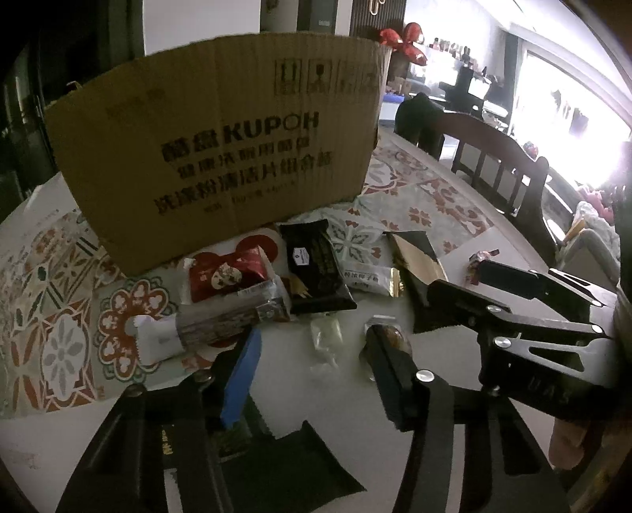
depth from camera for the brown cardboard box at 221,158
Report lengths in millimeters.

Somewhere near 131 mm.

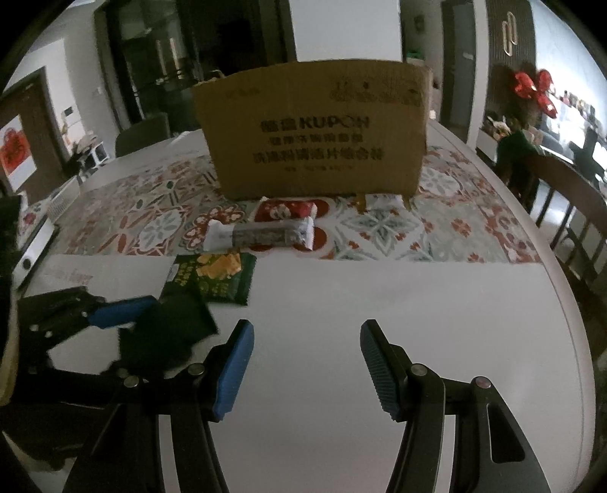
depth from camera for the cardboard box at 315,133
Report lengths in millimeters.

Somewhere near 198 mm.

